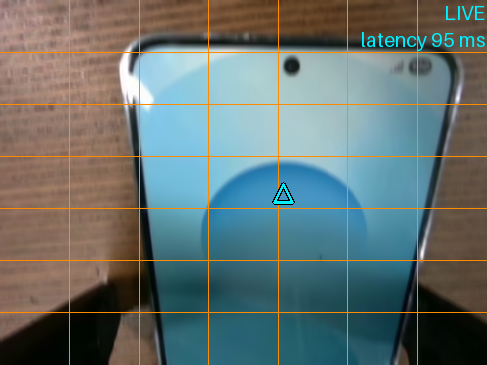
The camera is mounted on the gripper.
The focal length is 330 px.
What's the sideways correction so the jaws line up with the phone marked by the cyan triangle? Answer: Right 0.2 in
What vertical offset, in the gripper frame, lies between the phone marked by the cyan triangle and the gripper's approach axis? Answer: Up 1.4 in
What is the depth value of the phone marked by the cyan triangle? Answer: Around 3.1 in
